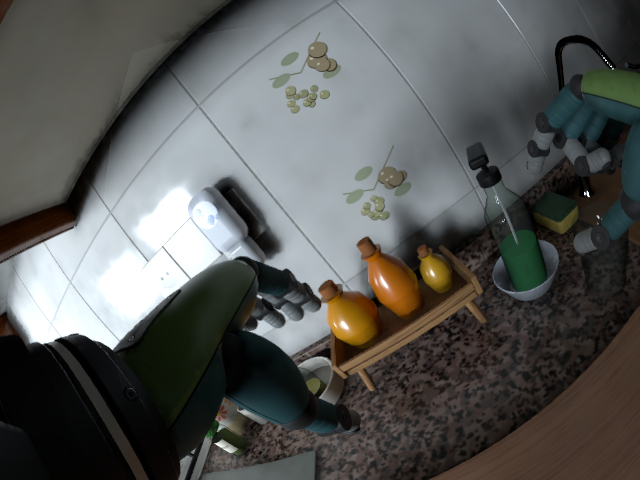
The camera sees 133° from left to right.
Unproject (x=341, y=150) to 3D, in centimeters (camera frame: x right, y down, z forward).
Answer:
(3.1, -13.0, 38.6)

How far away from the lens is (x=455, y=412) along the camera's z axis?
0.817 ft

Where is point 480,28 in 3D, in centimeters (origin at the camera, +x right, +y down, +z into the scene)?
(26.6, -35.1, 30.8)

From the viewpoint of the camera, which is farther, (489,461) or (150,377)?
(489,461)

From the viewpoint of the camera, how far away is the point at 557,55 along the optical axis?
0.208m

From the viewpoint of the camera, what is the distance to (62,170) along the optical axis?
1.082 ft

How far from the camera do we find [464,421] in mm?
231

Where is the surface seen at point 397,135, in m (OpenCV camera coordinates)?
(0.114, -0.154, 0.377)

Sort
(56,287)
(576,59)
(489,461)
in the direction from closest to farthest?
(489,461) < (576,59) < (56,287)

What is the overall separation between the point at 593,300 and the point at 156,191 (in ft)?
2.146

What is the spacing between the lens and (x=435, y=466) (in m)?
0.206

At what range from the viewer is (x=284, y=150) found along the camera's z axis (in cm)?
38.8

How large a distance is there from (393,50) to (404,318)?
15.33 inches

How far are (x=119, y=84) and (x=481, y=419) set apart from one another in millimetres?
651

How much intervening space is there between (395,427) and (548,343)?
213 millimetres

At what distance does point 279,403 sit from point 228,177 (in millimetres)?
368

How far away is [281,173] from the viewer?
1.308 feet

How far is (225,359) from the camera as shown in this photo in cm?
8.4

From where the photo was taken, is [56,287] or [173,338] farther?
[56,287]

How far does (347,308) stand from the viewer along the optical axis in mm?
343

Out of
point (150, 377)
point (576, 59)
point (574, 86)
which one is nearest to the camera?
point (150, 377)

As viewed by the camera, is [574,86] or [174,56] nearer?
[574,86]

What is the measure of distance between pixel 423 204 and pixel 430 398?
0.282 metres
